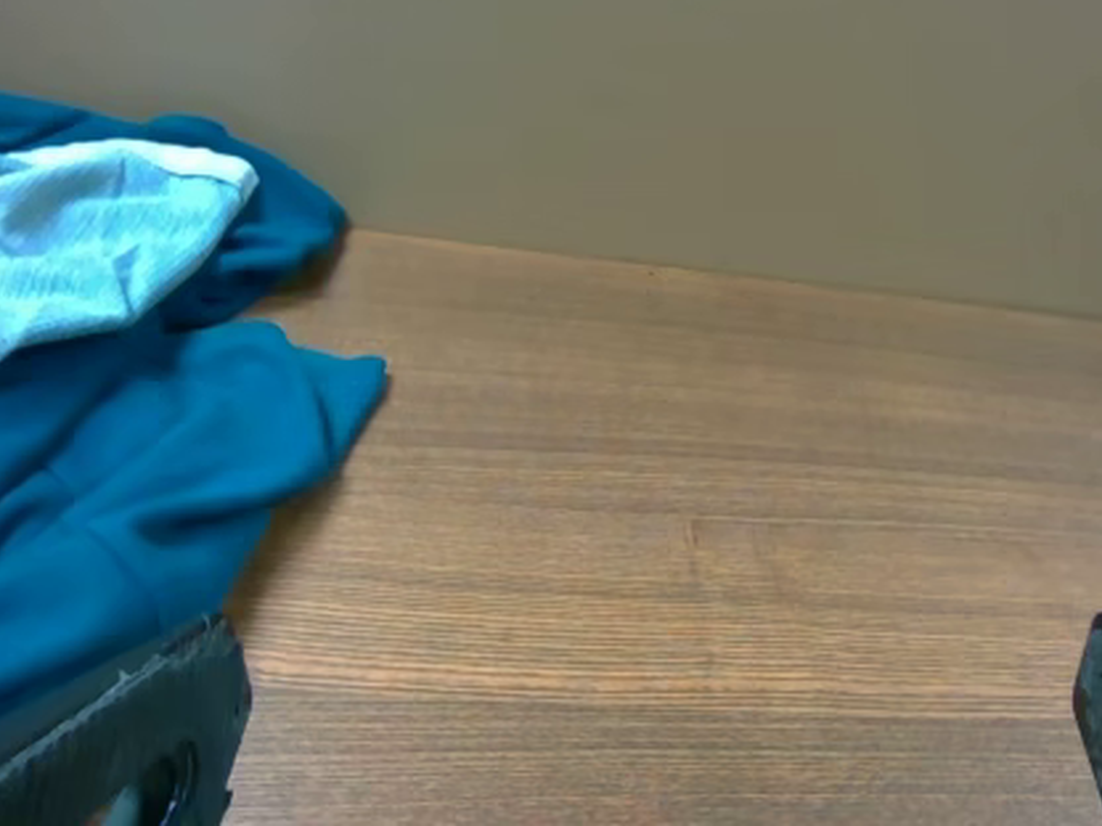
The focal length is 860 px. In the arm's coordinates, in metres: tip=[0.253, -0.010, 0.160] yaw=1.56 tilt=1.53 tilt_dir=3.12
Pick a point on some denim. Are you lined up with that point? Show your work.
Denim: at (3, 244)
Going straight down, the gripper lands: below the image
Offset right in the image ≈ -0.285 m
Offset up in the image ≈ 0.293 m
Image right, in the arm's axes = (cos(yaw), sin(yaw)) = (cos(1.56), sin(1.56)) = (0.011, 1.000)
Image up, in the arm's axes = (-sin(yaw), cos(yaw)) = (-1.000, 0.011)
Move = offset right × image right + offset up × image up = -0.285 × (0.011, 1.000) + 0.293 × (-1.000, 0.011) = (-0.296, -0.282) m
Target = tip + move = (0.253, -0.010) + (-0.296, -0.282) = (-0.043, -0.292) m
Distance to move = √((-0.296)² + (-0.282)²) = 0.409 m
Lined up (within 0.02 m)? 0.409 ≥ 0.02, so no
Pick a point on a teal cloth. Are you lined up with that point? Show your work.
Teal cloth: at (86, 509)
Going straight down, the gripper lands: below the image
Offset right in the image ≈ -0.171 m
Offset up in the image ≈ 0.155 m
Image right, in the arm's axes = (cos(yaw), sin(yaw)) = (cos(1.56), sin(1.56)) = (0.011, 1.000)
Image up, in the arm's axes = (-sin(yaw), cos(yaw)) = (-1.000, 0.011)
Move = offset right × image right + offset up × image up = -0.171 × (0.011, 1.000) + 0.155 × (-1.000, 0.011) = (-0.157, -0.169) m
Target = tip + move = (0.253, -0.010) + (-0.157, -0.169) = (0.096, -0.179) m
Distance to move = √((-0.157)² + (-0.169)²) = 0.231 m
Lined up (within 0.02 m)? 0.231 ≥ 0.02, so no
